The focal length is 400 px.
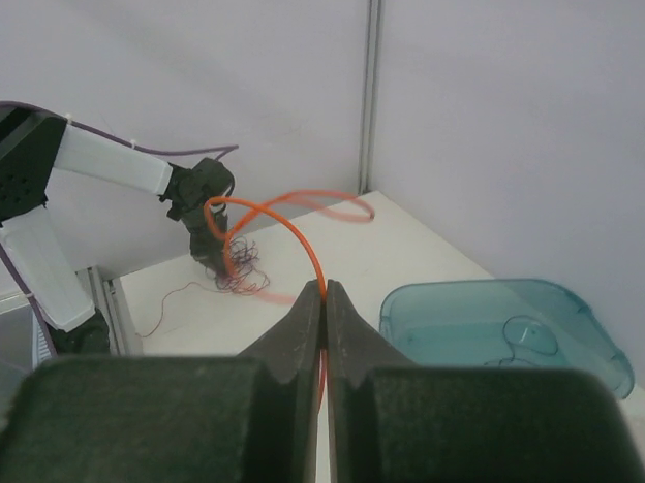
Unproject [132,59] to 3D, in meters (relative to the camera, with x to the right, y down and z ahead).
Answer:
(-0.343, -0.330, 0.730)

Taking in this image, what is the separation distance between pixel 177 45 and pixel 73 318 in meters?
0.517

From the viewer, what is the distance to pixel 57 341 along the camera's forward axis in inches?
22.70

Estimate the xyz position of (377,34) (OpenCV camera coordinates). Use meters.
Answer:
(0.129, -0.482, 0.938)

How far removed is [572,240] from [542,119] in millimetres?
216

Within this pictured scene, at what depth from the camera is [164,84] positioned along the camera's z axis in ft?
2.557

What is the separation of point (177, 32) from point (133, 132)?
0.207 meters

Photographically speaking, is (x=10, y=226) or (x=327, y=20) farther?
(x=327, y=20)

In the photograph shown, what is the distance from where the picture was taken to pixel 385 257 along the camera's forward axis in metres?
0.931

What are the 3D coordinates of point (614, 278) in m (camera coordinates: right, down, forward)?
(0.477, 0.060, 0.648)

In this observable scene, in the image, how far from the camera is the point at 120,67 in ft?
2.383

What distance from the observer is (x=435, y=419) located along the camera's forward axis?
30mm

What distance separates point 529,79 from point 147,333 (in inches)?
31.95

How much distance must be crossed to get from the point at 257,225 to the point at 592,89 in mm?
760

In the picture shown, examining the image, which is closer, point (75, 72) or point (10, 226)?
point (10, 226)

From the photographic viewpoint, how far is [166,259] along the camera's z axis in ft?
3.250

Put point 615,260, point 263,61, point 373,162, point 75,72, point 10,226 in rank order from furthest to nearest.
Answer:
point 373,162 → point 263,61 → point 75,72 → point 615,260 → point 10,226

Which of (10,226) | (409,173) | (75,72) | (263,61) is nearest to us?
(10,226)

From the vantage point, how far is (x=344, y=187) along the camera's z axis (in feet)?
3.844

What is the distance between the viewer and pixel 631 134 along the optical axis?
56.4cm

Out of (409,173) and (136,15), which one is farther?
(409,173)

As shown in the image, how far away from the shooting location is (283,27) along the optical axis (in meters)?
0.836

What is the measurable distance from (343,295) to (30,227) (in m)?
0.507
